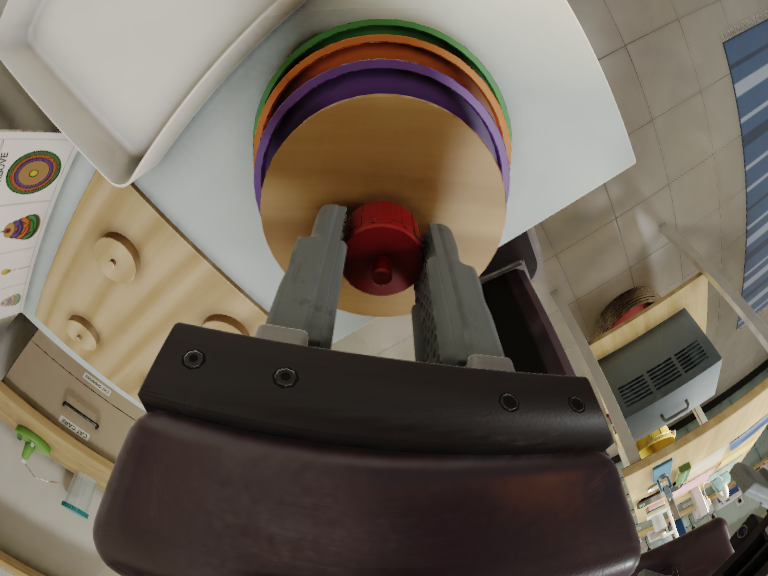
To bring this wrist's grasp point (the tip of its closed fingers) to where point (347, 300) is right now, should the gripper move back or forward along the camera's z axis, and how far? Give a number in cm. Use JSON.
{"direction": "forward", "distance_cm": 4.4}

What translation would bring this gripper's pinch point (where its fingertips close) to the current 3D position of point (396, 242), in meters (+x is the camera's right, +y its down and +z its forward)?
(0.006, 0.003, -0.019)

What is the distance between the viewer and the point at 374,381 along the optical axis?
0.06 m

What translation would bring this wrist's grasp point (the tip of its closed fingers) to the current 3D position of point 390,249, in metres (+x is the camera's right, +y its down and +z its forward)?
(0.003, 0.005, -0.017)

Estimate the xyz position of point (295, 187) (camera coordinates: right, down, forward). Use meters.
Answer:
(-0.040, -0.046, 0.155)

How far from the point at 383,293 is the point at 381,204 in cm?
3.7

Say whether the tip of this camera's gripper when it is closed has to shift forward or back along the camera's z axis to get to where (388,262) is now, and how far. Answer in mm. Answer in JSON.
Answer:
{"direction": "back", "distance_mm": 18}

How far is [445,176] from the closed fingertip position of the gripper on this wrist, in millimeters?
42

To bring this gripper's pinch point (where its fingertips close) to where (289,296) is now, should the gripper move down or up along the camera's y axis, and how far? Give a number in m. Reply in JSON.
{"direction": "down", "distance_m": 0.022}

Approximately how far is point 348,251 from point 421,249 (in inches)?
1.10

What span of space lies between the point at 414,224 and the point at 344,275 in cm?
3.5

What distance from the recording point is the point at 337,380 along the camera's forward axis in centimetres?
6.2

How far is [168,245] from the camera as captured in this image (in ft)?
1.09

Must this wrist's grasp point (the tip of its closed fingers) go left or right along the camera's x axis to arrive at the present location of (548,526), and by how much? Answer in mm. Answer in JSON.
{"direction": "right", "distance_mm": 28}

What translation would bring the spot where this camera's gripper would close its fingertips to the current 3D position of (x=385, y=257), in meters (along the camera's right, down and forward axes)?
(0.002, 0.008, -0.017)

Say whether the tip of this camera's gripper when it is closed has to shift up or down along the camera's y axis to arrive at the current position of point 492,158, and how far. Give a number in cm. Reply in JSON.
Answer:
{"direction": "up", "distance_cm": 3.8}

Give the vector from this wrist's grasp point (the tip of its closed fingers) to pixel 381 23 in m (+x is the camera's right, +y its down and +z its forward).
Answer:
(-0.001, -0.167, 0.052)

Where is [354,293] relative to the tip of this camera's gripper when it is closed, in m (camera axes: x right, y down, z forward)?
(-0.015, 0.023, 0.041)

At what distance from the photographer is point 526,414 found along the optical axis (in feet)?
0.21

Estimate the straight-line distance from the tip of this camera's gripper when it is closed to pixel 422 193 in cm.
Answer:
3.0
